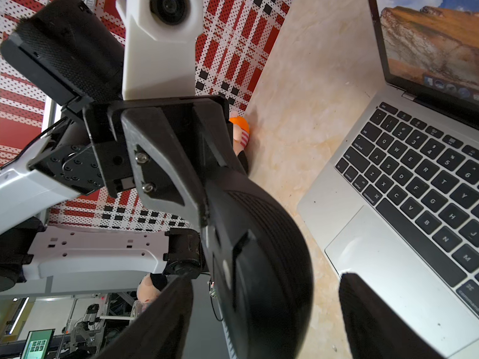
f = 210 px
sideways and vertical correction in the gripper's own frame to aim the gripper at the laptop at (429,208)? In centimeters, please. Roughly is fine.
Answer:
16 cm right and 4 cm down.
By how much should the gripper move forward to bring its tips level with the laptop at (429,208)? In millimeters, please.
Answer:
112 mm.
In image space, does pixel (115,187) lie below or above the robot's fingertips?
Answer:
Above.
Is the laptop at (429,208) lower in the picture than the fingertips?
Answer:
No.
